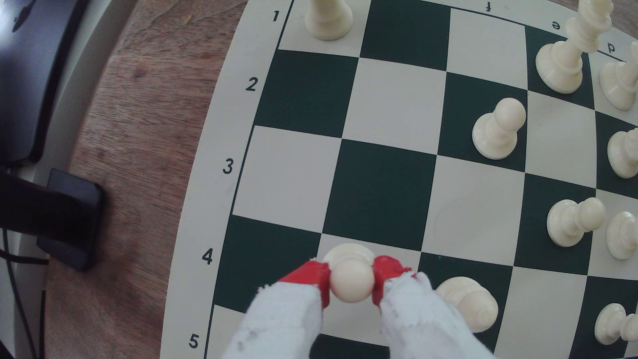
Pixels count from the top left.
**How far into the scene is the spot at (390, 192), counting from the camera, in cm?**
15.3cm or so.

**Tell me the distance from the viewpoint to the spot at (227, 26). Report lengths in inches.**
Roughly 7.1in.

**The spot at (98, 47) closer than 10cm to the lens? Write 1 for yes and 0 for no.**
0

